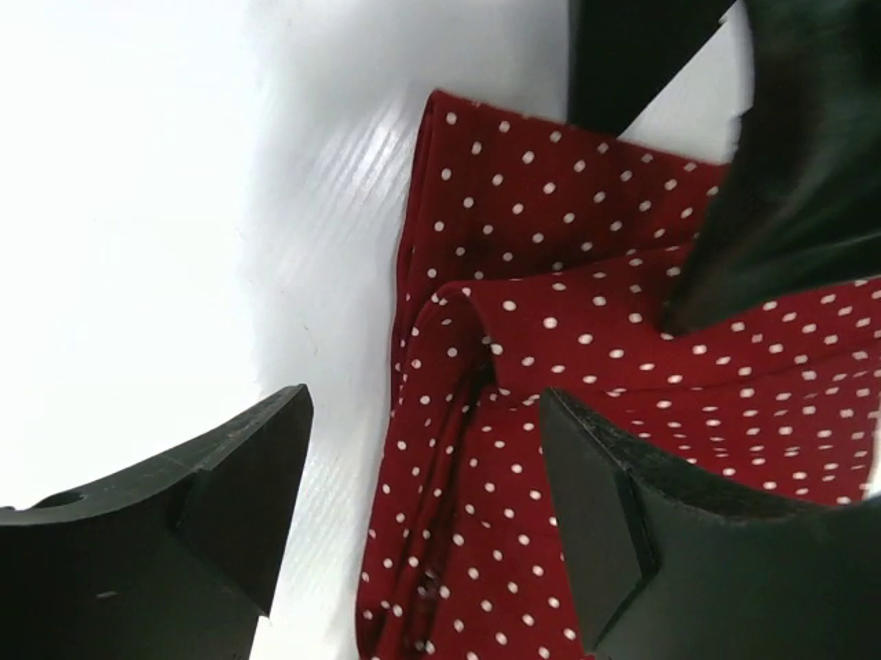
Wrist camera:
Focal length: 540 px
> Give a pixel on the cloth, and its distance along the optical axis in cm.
(515, 459), 20.3 cm
